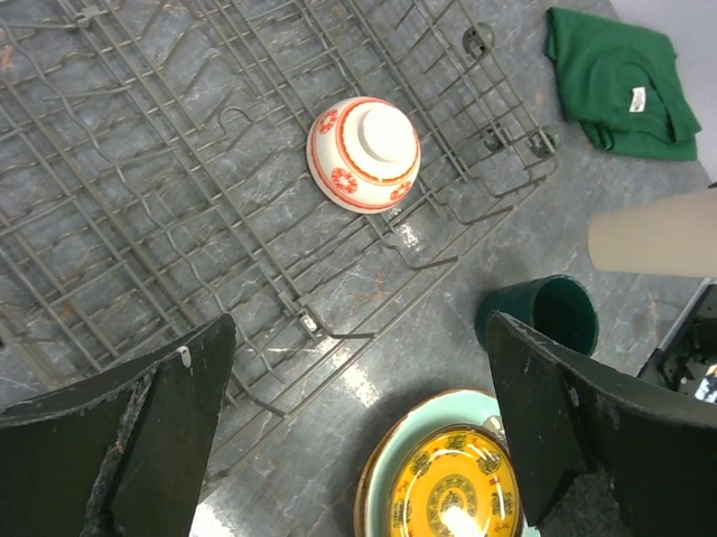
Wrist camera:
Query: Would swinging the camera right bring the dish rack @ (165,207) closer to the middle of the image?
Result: no
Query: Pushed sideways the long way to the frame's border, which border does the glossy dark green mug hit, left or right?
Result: left
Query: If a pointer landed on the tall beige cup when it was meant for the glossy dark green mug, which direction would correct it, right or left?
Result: left
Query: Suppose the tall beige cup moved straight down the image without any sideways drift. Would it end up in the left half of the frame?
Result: no
